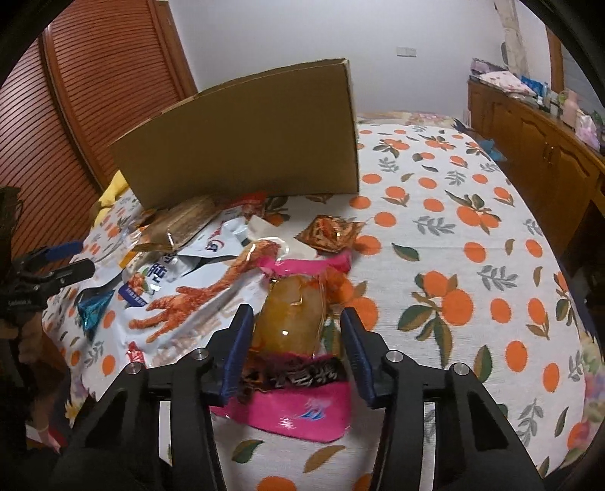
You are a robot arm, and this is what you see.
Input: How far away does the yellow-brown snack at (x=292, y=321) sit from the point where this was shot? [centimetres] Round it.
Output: around 11 centimetres
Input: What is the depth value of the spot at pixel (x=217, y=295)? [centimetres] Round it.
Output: around 15 centimetres
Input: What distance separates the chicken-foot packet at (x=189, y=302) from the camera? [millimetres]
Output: around 145 millimetres
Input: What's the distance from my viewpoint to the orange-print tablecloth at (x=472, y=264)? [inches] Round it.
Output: around 5 inches
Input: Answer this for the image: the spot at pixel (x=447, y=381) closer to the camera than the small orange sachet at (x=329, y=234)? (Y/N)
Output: Y
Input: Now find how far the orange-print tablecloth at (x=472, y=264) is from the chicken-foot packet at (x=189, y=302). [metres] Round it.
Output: around 0.20 metres
